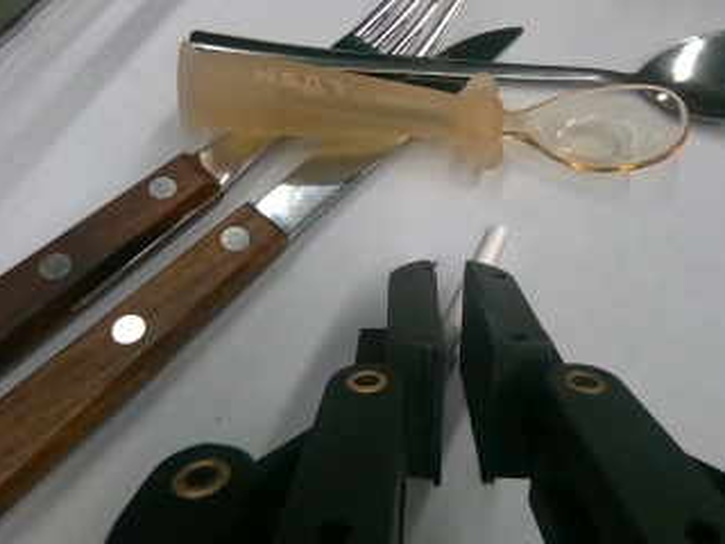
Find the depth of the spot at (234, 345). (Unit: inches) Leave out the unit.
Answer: 4.3
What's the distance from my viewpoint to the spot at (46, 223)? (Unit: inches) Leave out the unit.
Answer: 4.8
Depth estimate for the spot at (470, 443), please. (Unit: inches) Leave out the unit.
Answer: 3.9
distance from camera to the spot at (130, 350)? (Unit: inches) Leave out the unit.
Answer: 3.9
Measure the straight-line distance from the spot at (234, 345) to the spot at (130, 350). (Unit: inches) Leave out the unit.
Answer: 0.8
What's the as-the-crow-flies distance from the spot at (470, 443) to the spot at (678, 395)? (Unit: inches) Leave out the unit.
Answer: 2.1
